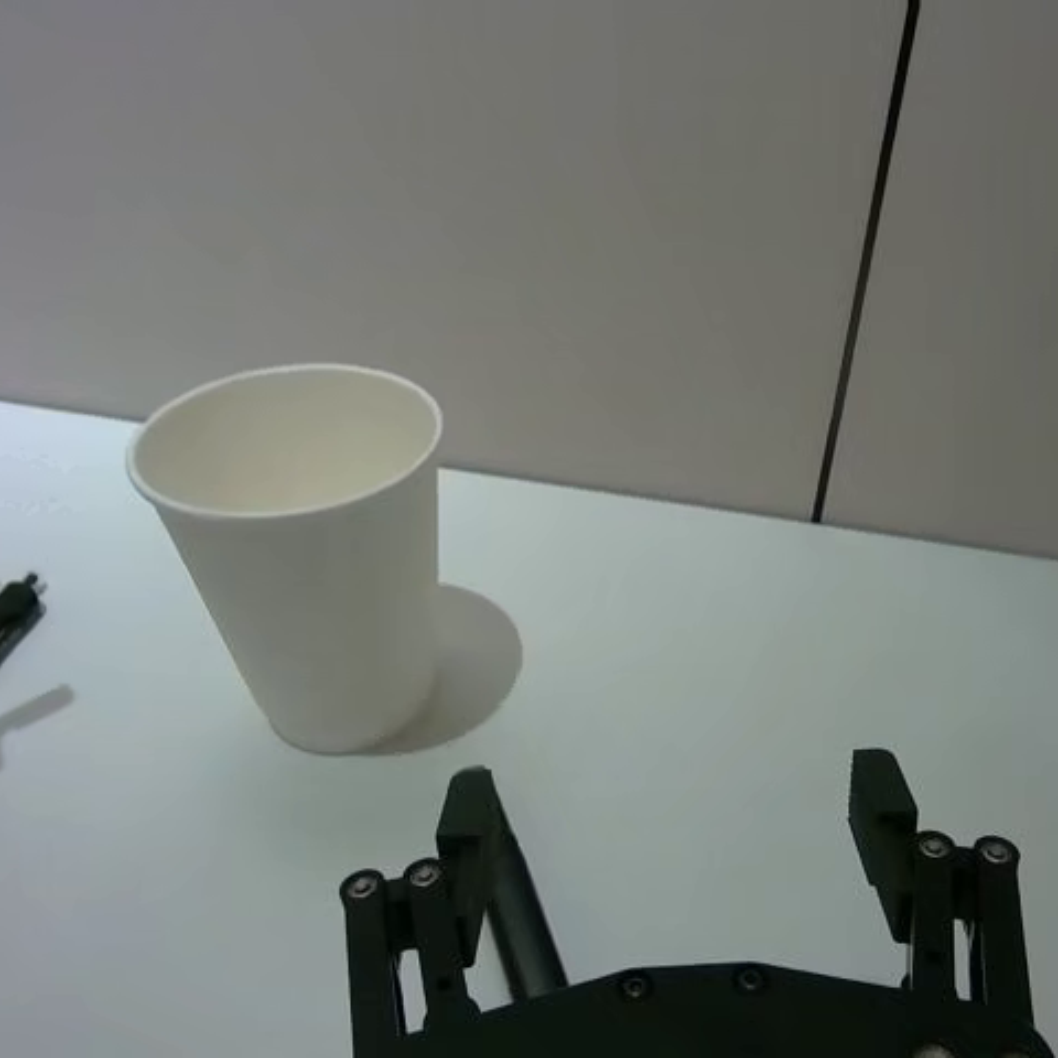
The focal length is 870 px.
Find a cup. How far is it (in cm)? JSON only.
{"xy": [294, 552], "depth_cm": 24.1}
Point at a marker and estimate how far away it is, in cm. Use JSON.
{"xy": [516, 926], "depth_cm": 25.0}
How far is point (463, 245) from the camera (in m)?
0.37
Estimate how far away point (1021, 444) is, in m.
0.37
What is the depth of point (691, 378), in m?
0.39
